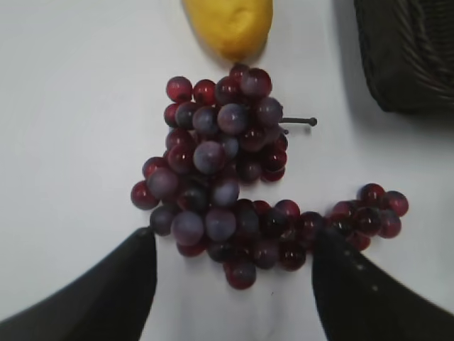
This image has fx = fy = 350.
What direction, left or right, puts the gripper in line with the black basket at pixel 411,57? Right
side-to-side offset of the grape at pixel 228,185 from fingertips Left by 0.3 centimetres
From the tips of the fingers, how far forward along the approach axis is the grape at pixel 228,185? 7.3 centimetres
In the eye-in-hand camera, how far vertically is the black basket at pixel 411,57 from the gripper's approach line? Up by 5.9 centimetres
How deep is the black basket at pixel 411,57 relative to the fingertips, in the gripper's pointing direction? 9.4 centimetres
